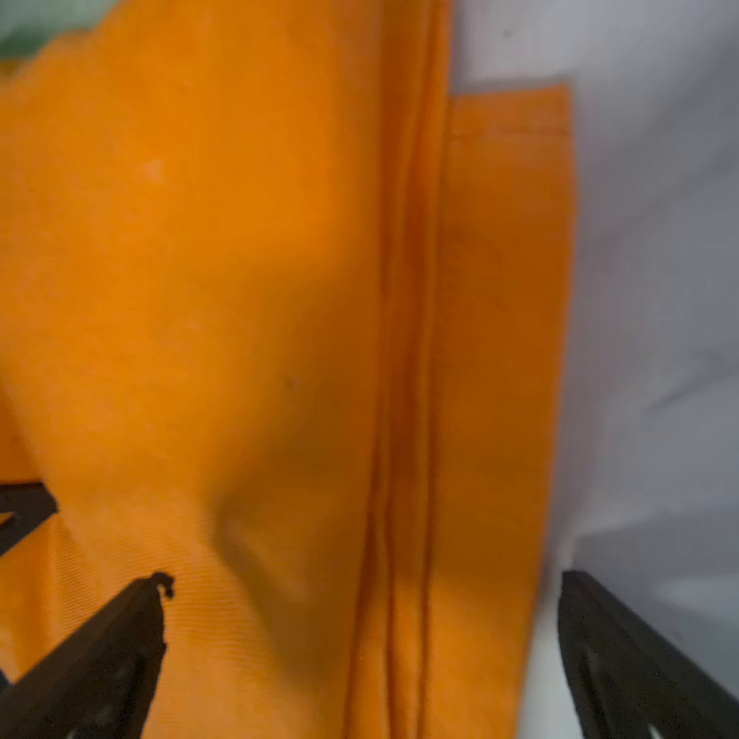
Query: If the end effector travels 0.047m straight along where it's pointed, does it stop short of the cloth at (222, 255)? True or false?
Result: false
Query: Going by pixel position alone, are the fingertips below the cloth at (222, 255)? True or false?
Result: true
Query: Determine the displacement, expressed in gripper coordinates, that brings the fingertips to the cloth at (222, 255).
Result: left by 3.1cm, up by 6.7cm, forward by 3.0cm
